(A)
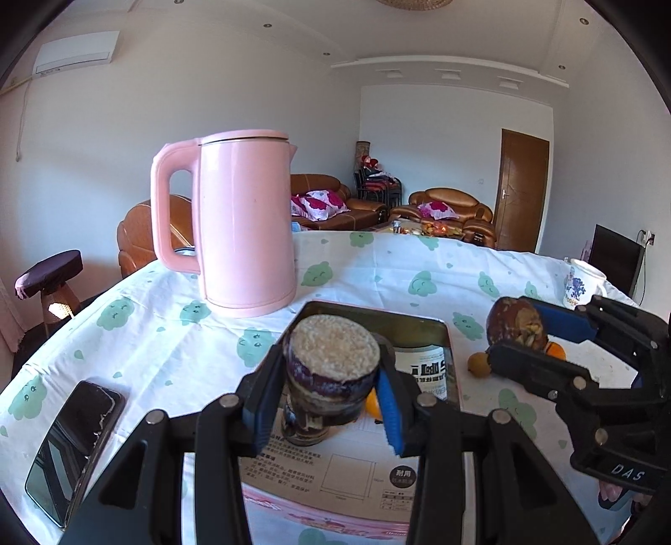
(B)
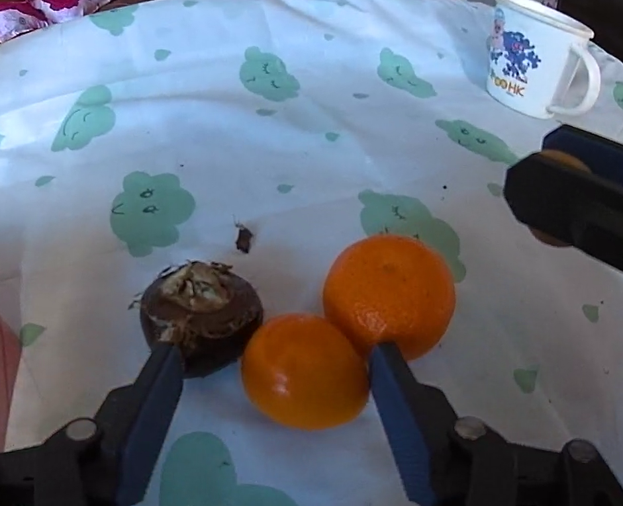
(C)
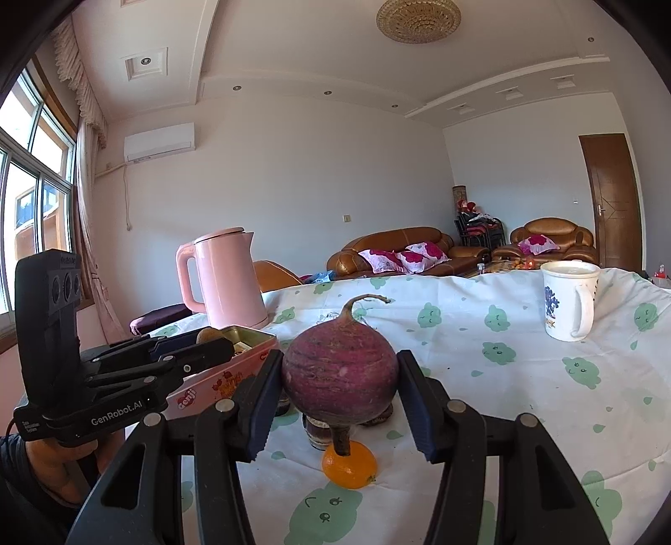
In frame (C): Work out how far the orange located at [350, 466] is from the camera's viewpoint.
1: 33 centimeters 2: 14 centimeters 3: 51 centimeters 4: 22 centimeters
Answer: 2
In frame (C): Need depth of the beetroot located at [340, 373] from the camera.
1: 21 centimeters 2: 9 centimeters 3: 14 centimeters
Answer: 2
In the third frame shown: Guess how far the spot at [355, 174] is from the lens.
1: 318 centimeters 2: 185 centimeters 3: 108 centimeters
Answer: 1
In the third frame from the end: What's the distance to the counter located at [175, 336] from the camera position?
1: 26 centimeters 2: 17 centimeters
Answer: 1
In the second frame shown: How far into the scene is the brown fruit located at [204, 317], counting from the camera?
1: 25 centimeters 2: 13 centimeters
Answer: 2
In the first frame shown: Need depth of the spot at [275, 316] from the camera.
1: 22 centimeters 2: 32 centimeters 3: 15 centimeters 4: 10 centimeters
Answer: 2
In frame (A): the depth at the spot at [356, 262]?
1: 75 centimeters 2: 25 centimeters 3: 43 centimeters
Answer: 3
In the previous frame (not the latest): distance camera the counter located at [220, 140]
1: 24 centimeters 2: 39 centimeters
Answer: 1
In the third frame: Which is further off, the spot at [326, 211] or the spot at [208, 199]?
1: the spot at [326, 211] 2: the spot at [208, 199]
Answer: 1
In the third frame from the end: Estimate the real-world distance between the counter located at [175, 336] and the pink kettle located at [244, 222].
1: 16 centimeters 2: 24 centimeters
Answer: 1
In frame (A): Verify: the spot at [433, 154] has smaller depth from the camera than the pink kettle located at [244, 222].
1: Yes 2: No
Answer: 2
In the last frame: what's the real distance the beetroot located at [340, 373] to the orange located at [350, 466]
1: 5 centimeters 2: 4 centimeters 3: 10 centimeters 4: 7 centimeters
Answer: 3
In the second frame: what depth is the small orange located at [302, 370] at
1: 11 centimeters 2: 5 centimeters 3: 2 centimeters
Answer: 1
